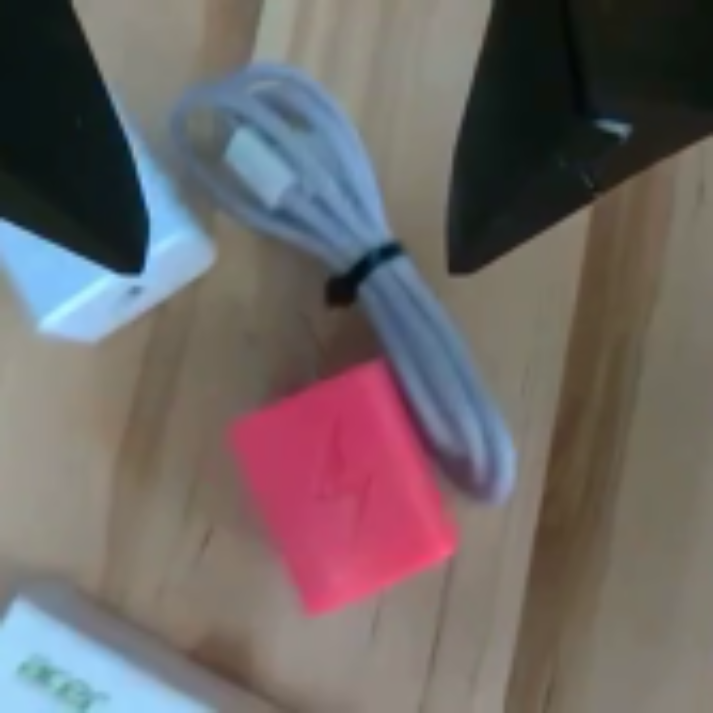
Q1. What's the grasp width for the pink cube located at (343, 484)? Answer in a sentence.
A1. I'd estimate 1.3 in.

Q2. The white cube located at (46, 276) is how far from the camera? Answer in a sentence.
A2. That's 5.1 in.

